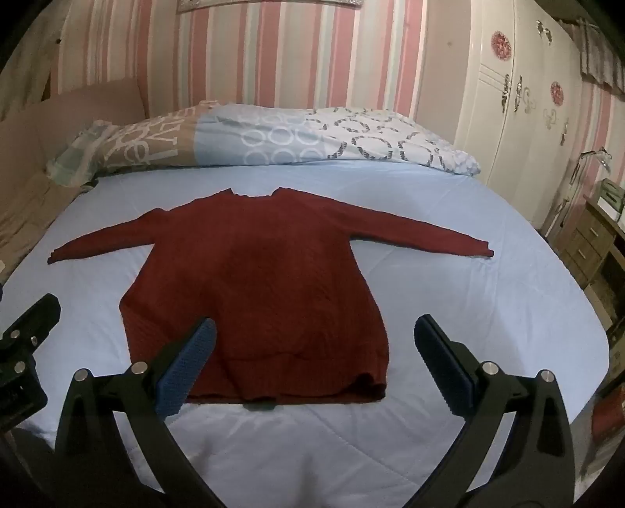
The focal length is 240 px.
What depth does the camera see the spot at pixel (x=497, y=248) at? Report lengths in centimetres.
~51.3 cm

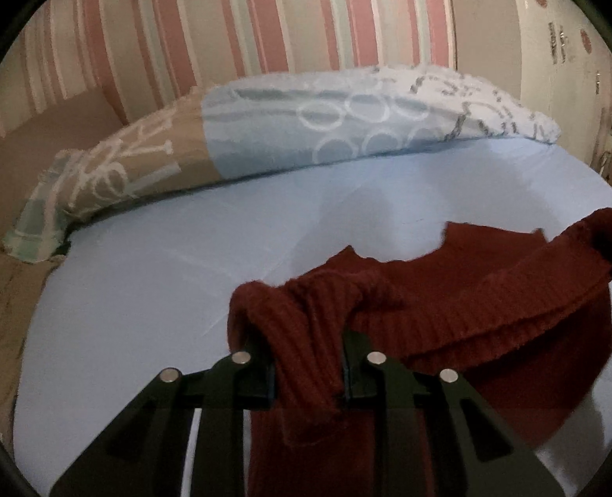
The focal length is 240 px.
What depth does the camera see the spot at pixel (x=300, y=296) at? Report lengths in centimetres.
~10.9 cm

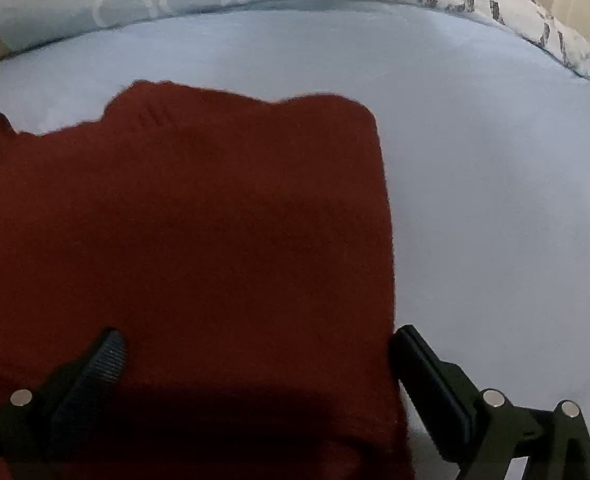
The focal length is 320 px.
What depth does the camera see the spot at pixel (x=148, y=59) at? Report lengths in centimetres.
~25.1 cm

